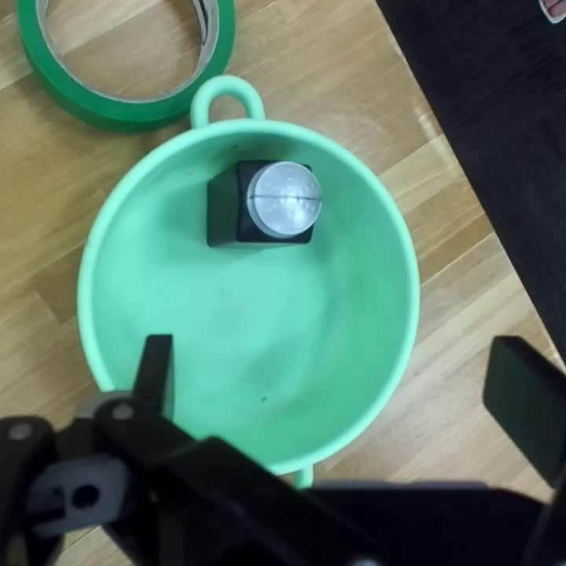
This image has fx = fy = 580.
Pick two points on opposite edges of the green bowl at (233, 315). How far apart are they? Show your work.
True size: about 15.4 cm
Edge pixels: (110, 194), (397, 385)
Size in pixels = sqrt((397 - 110)^2 + (385 - 194)^2) = 345 px
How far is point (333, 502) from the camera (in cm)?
8.6
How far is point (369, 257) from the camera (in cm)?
28.8
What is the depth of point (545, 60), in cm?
125.2
